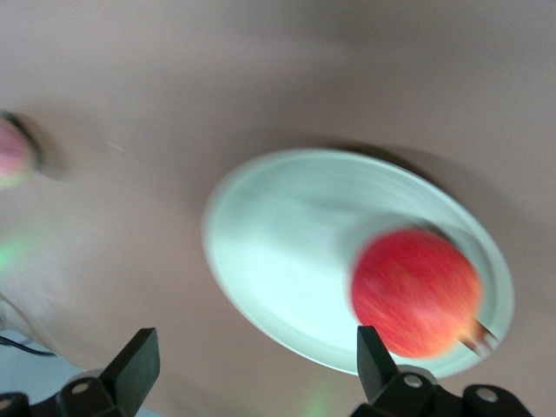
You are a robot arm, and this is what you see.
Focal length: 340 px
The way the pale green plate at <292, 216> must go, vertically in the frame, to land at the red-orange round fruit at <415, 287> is down.
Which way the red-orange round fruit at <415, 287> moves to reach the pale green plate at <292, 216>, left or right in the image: left.
